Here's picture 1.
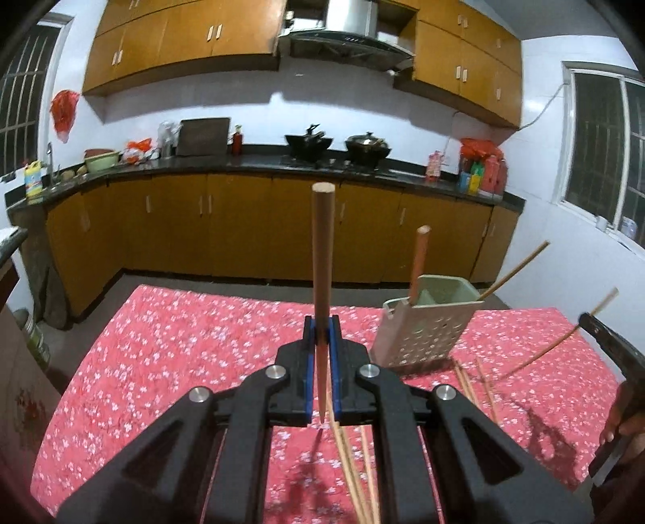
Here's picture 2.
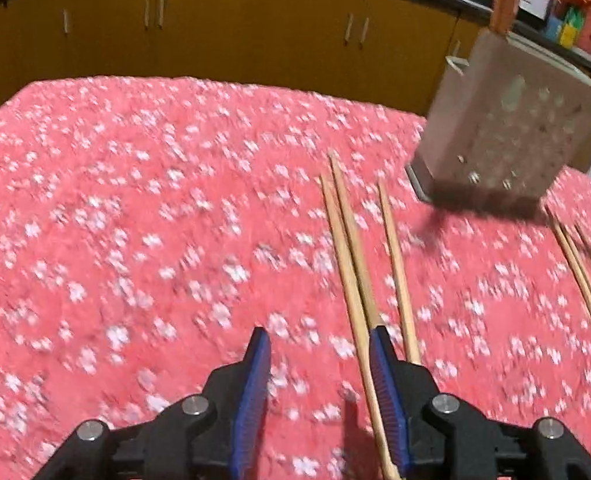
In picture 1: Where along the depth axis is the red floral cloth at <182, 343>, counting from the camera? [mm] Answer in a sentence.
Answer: By my estimate, the red floral cloth at <182, 343> is 333 mm from the camera.
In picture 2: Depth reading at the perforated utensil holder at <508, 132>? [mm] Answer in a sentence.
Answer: Relative to the camera, the perforated utensil holder at <508, 132> sits at a depth of 219 mm.
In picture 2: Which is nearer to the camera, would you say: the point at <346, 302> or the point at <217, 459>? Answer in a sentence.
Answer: Of the point at <346, 302> and the point at <217, 459>, the one in front from the camera's view is the point at <217, 459>.
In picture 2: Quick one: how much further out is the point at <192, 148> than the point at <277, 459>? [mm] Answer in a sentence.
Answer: The point at <192, 148> sits deeper in the scene than the point at <277, 459>, by 145 mm.
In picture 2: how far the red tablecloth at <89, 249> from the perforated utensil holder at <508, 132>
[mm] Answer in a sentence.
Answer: The direct distance between the red tablecloth at <89, 249> and the perforated utensil holder at <508, 132> works out to 291 mm.
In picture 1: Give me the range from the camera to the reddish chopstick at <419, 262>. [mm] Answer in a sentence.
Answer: Measured from the camera, the reddish chopstick at <419, 262> is 210 mm away.
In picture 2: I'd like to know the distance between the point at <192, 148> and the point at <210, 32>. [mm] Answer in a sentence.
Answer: The point at <192, 148> and the point at <210, 32> are 1147 mm apart.
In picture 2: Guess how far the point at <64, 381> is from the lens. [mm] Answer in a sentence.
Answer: The point at <64, 381> lies at roughly 133 mm from the camera.
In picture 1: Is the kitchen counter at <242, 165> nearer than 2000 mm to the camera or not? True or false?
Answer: true
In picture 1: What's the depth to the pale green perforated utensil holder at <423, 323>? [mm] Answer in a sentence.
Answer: The pale green perforated utensil holder at <423, 323> is at a depth of 283 mm.
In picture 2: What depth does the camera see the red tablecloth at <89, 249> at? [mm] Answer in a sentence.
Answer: The red tablecloth at <89, 249> is at a depth of 188 mm.
